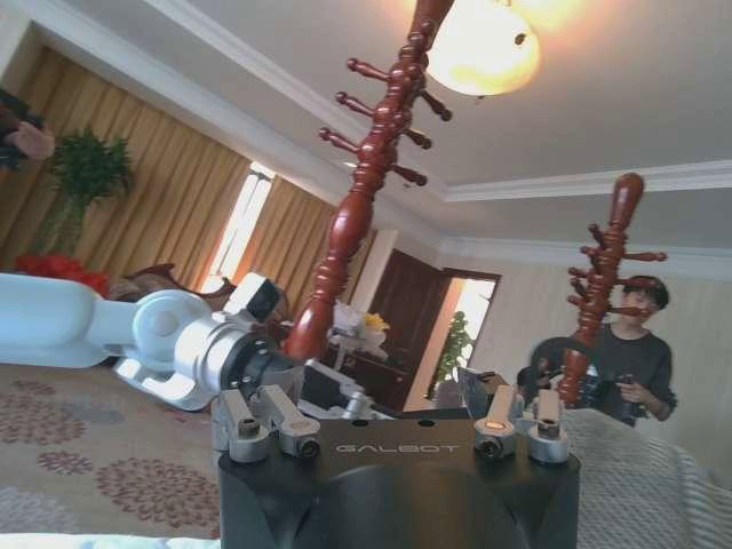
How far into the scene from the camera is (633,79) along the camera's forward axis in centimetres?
220.3

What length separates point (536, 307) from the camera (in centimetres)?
440.9

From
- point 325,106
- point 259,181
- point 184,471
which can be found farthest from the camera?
point 259,181

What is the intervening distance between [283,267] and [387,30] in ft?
11.31

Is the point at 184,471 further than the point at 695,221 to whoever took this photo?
No

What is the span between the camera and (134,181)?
4.61 m

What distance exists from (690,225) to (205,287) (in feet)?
14.81

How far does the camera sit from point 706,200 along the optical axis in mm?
2717

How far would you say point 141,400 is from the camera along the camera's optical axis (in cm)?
300.8

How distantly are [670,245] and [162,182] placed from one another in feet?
15.72

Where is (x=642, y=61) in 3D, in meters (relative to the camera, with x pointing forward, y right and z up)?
(2.074, 1.315, 1.014)

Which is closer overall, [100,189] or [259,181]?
[100,189]

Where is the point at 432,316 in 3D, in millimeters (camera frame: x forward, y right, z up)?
(5539, 890, -473)

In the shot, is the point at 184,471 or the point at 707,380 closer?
the point at 184,471

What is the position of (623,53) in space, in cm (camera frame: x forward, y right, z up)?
(207.3, 122.9, 105.1)

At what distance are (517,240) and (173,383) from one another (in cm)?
488.8

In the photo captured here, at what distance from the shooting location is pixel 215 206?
5.06 metres

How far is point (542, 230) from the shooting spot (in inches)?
168.95

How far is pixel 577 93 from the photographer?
2.45m

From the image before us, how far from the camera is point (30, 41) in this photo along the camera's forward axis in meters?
3.74

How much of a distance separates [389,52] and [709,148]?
191.4 centimetres

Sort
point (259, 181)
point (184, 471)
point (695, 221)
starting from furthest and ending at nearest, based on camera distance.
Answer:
point (259, 181) → point (695, 221) → point (184, 471)

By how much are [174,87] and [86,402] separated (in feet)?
9.52
